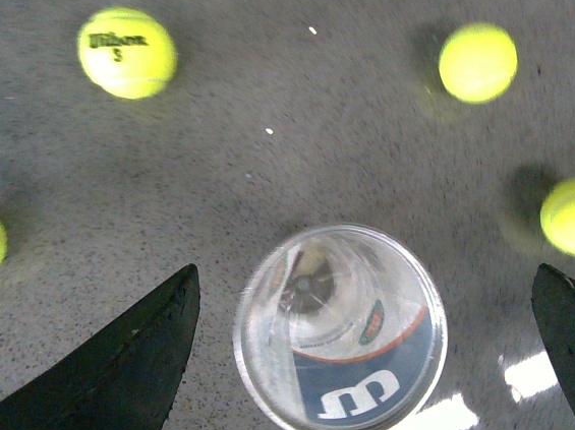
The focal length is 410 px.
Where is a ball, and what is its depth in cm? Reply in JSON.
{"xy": [125, 50], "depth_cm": 29.6}
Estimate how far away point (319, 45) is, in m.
0.385
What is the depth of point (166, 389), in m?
0.084
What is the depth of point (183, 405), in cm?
31.7
